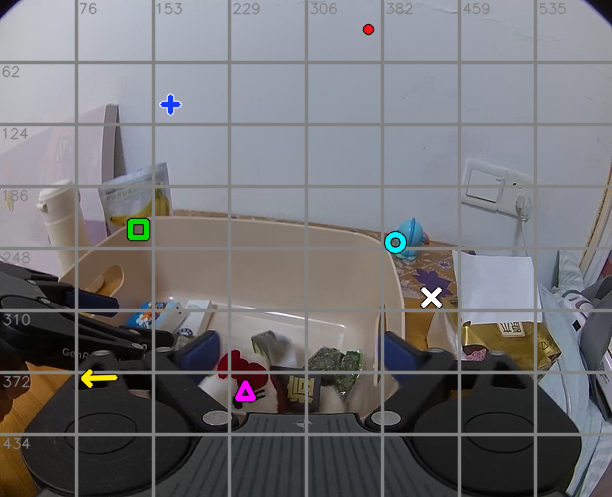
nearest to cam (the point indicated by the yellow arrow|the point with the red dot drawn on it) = The point indicated by the yellow arrow
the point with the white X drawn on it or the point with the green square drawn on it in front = The point with the green square drawn on it
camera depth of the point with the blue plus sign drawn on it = 0.483 meters
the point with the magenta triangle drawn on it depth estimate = 0.149 meters
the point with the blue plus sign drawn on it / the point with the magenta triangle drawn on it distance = 0.589 meters
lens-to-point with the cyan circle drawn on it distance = 0.460 meters
